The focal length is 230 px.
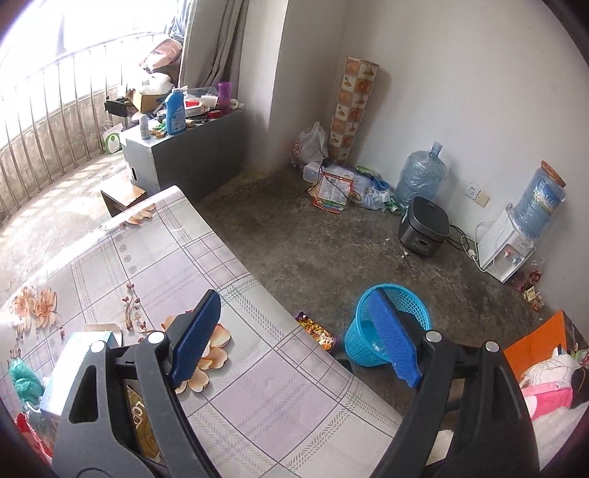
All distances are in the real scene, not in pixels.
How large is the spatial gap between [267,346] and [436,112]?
1.489 m

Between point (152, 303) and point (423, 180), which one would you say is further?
point (423, 180)

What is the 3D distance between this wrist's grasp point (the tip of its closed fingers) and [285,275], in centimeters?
76.3

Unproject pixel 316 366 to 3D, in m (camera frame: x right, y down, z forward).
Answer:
(0.023, 0.153, 0.228)

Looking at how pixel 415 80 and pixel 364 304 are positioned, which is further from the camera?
pixel 415 80

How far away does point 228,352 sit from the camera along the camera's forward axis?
0.222 m

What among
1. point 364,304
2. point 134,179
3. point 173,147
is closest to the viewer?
point 364,304

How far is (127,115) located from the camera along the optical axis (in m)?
1.072

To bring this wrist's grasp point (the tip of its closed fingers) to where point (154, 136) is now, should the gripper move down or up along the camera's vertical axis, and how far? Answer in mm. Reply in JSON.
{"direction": "up", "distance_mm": 434}

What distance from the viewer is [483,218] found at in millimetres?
1168

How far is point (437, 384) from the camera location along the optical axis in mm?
49

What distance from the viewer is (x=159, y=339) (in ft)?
0.220

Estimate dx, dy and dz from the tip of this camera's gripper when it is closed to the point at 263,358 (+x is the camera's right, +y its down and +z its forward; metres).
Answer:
(-0.037, 0.104, 0.094)

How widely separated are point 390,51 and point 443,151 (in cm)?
73.1

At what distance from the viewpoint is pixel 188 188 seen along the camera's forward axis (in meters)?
0.973

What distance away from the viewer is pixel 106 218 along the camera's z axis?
904 millimetres

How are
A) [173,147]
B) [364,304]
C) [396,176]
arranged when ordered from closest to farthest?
[364,304], [173,147], [396,176]

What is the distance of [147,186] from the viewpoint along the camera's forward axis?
2.798 ft

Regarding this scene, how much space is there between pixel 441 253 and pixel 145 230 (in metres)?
1.364

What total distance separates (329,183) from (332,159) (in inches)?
13.17

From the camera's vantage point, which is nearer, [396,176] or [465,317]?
[465,317]

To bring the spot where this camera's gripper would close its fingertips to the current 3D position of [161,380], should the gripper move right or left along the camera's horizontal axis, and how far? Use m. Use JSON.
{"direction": "left", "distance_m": 0.042}

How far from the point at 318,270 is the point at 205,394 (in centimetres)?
76.5

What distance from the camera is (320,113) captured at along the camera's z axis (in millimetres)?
1397

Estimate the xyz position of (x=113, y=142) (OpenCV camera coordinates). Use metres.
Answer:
(-1.600, -0.797, 1.364)

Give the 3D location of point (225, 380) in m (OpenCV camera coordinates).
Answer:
(-0.077, 0.157, 0.197)

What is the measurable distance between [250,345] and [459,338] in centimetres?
100.8
